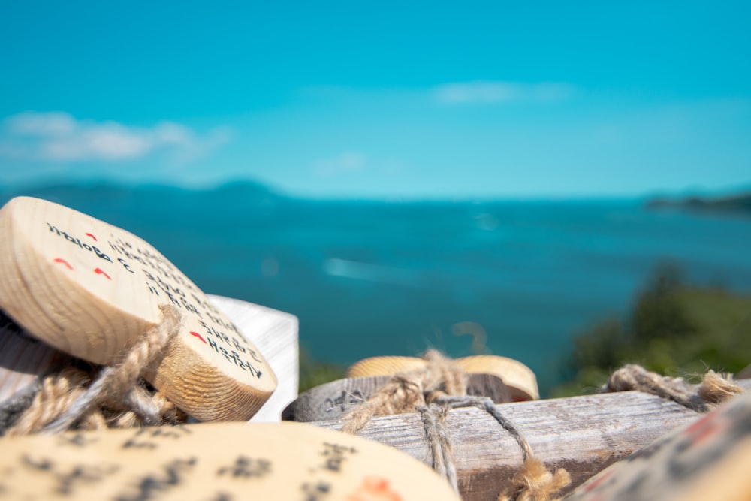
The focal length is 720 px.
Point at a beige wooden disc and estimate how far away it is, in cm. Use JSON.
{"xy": [466, 363], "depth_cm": 31.6}
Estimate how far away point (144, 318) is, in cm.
18.7
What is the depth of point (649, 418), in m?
0.22
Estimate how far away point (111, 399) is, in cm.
18.9
